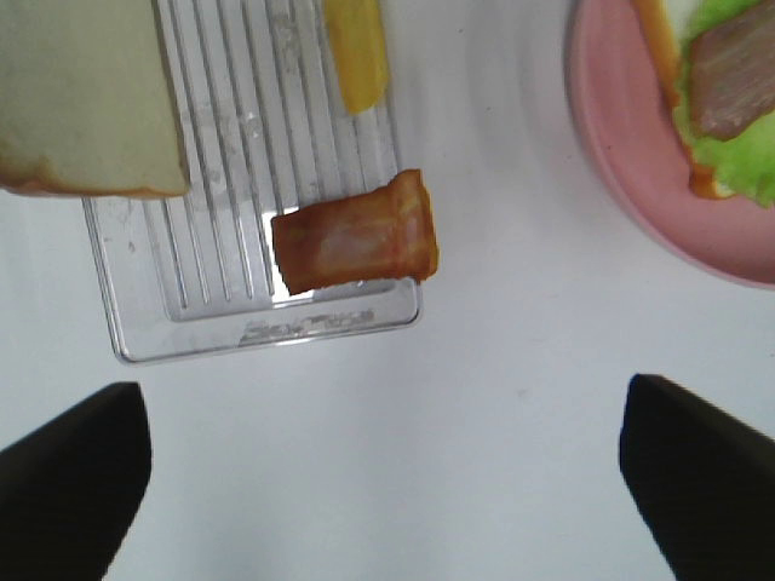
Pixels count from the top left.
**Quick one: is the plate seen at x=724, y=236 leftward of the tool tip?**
no

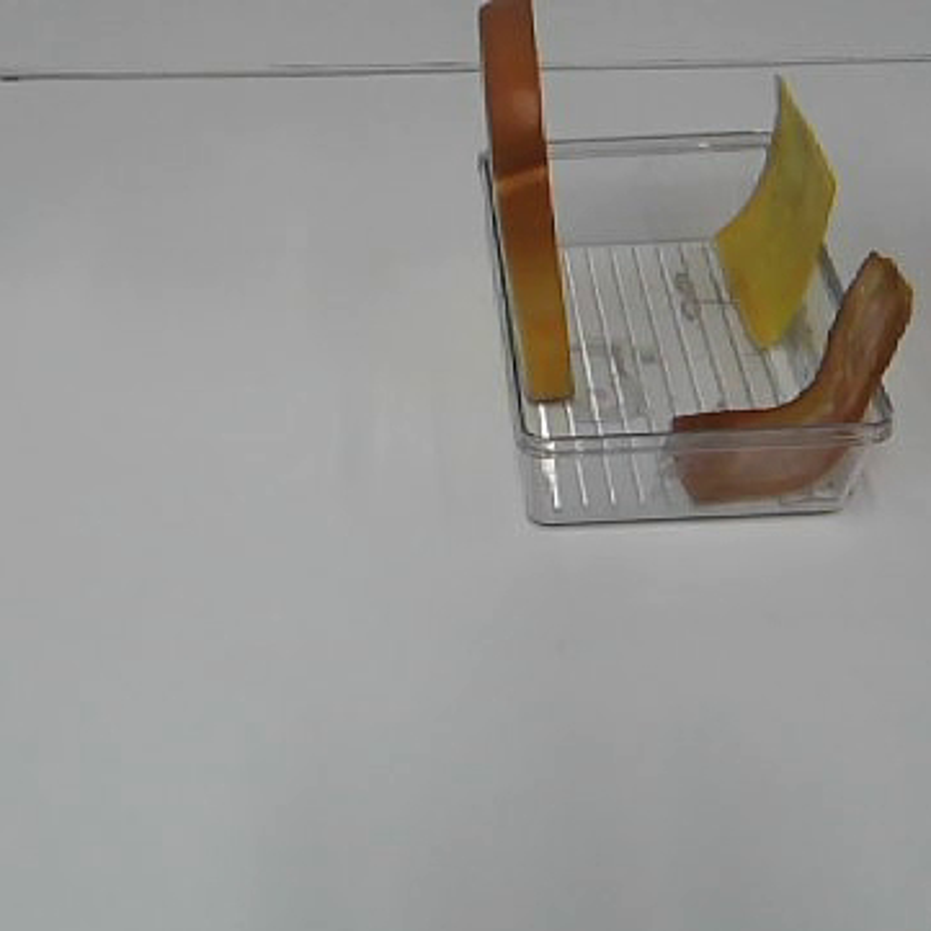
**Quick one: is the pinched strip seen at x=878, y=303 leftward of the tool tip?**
no

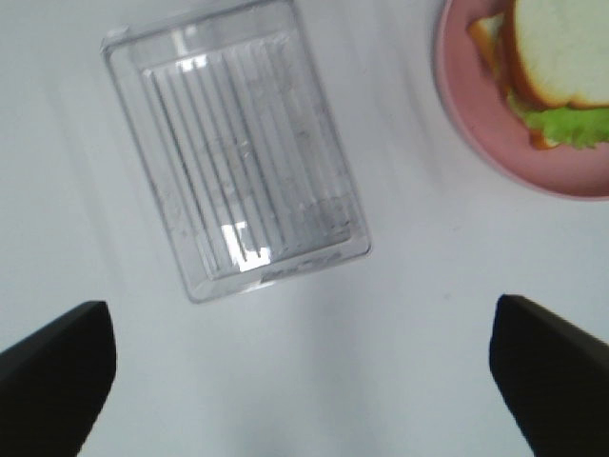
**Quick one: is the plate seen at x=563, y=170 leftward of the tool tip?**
no

